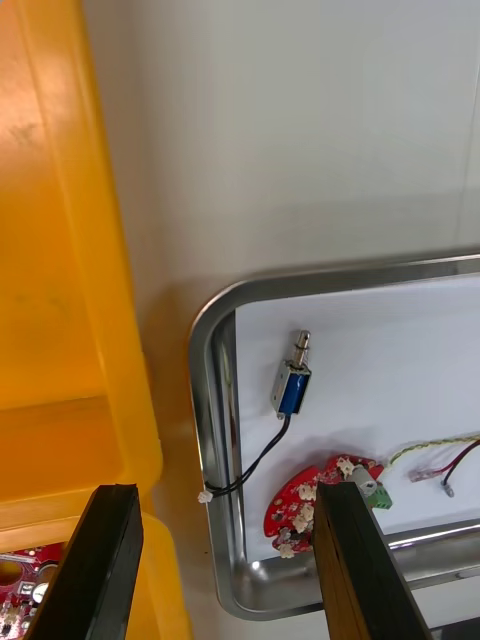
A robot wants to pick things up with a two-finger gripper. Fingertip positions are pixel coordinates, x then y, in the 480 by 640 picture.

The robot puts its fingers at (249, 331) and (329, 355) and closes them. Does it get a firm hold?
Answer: No

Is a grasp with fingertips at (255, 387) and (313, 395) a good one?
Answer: Yes

